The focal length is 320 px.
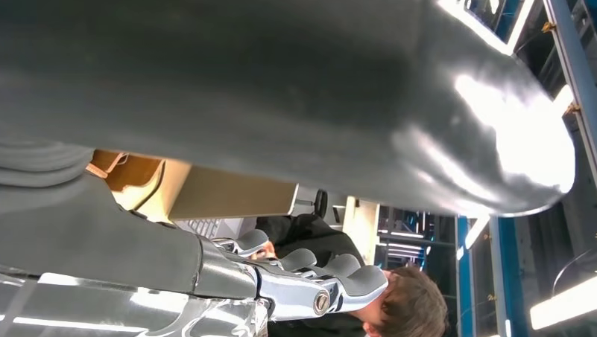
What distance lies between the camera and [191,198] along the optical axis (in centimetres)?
51.3

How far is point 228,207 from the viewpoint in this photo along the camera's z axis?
0.463 m

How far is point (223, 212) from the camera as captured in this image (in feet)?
1.523

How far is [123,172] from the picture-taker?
0.308 meters

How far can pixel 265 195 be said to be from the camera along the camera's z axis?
17.24 inches

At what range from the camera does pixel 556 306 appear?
2.442 metres
